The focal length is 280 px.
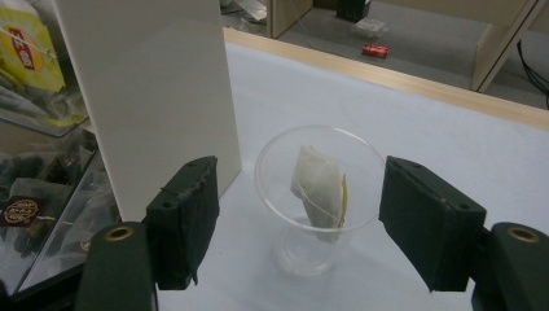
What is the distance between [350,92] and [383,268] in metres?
0.211

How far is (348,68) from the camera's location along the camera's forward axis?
408 mm

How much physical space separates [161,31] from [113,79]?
0.106ft

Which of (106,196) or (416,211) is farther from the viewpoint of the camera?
(106,196)

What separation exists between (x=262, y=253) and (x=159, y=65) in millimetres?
150

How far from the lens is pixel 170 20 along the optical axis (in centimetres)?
13.1

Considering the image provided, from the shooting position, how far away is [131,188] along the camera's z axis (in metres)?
0.146

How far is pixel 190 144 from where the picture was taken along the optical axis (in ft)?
0.589

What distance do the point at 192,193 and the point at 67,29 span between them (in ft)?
0.239

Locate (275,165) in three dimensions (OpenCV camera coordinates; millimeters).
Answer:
(1, 6, 165)

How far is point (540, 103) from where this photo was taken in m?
1.376

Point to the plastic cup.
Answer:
[317,195]

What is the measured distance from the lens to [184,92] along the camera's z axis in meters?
0.157

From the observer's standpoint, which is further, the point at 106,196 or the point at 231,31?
the point at 231,31

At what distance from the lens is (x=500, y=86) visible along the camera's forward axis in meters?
1.459

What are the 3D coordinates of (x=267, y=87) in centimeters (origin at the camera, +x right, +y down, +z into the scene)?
(-0.8, -8.4, 35.0)

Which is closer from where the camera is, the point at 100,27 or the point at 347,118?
the point at 100,27

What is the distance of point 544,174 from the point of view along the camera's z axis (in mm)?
265
